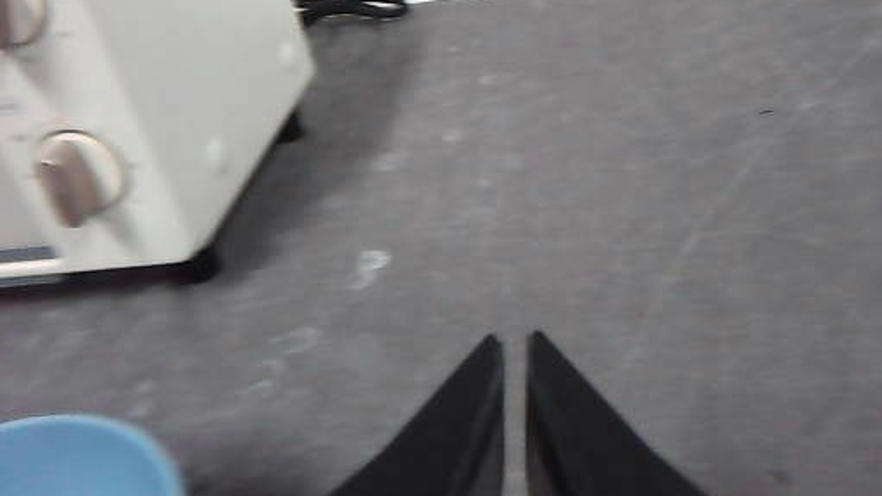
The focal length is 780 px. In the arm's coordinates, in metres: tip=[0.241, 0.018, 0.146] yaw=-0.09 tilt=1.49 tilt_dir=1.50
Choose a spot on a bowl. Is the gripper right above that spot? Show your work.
Bowl: at (49, 493)
Spot straight below the gripper: below the image
Gap right in the image: about -0.158 m
Gap up in the image: about 0.072 m
Image right, in the arm's axes = (cos(yaw), sin(yaw)) = (cos(-0.09), sin(-0.09)) = (0.996, -0.090)
Image up, in the arm's axes = (-sin(yaw), cos(yaw)) = (0.090, 0.996)
Move = gap right * image right + gap up * image up = -0.158 * (0.996, -0.090) + 0.072 * (0.090, 0.996) = (-0.151, 0.086) m
New position = tip + move = (0.241, 0.018) + (-0.151, 0.086) = (0.090, 0.104) m
Distance to move = sqrt((-0.151)^2 + 0.086^2) = 0.174 m
Lined up (within 0.02 m)? 0.174 >= 0.02, so no
